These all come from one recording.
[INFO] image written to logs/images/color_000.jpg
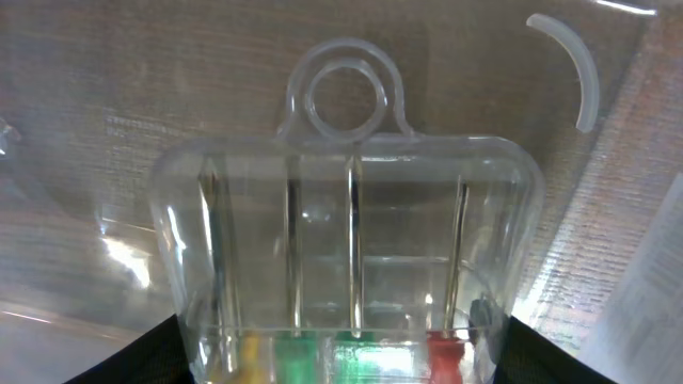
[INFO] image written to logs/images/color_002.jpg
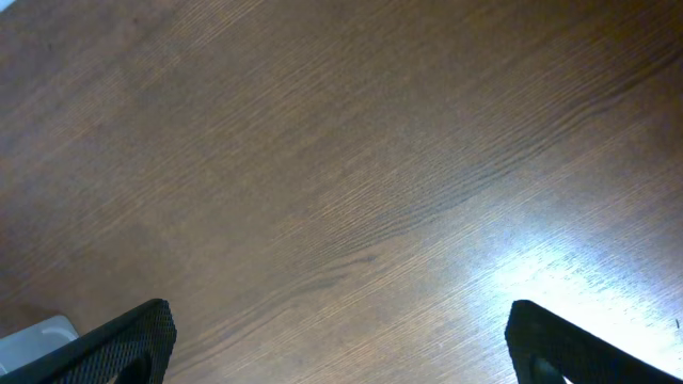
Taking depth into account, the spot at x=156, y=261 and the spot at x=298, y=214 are 16.3 centimetres apart.
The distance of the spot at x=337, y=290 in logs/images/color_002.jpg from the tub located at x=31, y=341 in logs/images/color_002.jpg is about 35.0 centimetres.
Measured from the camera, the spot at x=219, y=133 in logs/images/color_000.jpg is 12.0 centimetres away.
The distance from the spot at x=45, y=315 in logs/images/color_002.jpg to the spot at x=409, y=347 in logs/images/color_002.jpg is 40.3 centimetres.
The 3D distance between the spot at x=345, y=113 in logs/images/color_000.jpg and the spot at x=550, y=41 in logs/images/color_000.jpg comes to 6.4 centimetres.
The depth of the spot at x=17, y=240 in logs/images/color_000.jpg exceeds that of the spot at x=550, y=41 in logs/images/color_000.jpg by 4.3 centimetres.
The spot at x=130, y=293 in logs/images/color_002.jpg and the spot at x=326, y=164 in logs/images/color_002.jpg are 25.6 centimetres apart.
